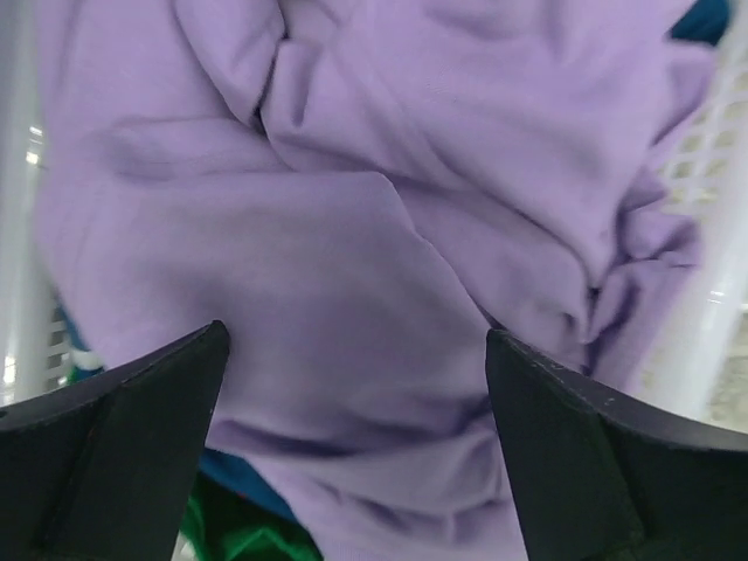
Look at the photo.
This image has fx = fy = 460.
[request] Should you shift left or right to be lined up with the purple cloth at (448,181)?
1: left
2: right
[reply] 2
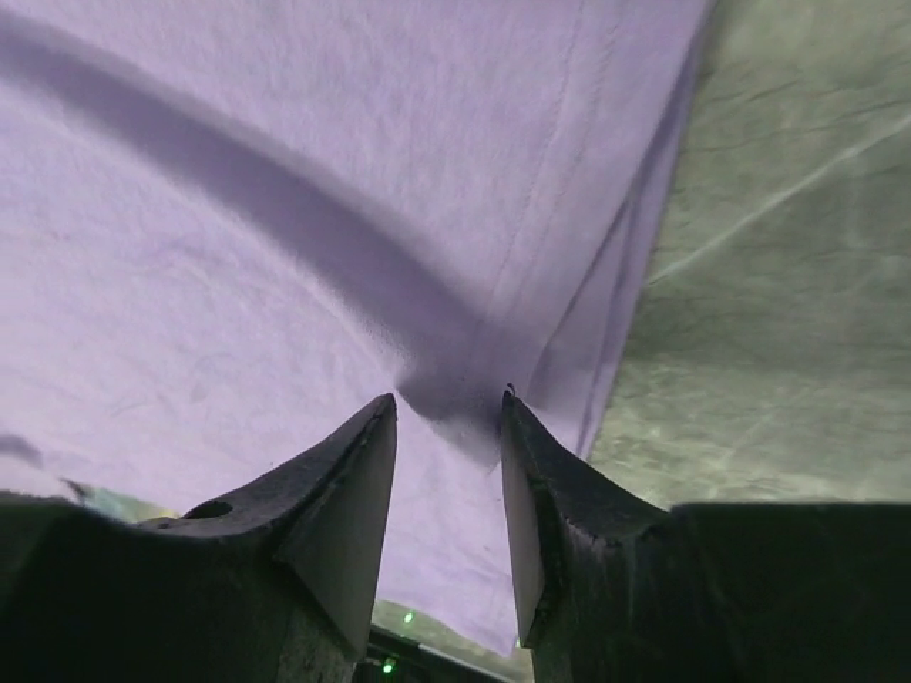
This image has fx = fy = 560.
[request] Should you shift left or right to be lined up with the lavender cloth at (282,212)?
1: left
2: right
[reply] 1
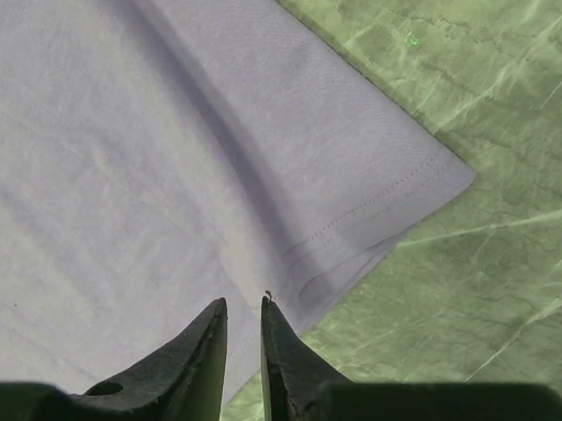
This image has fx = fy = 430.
[request] Should you shift left or right to be lined up with the cloth at (121,160)?
1: right
2: left
[reply] 2
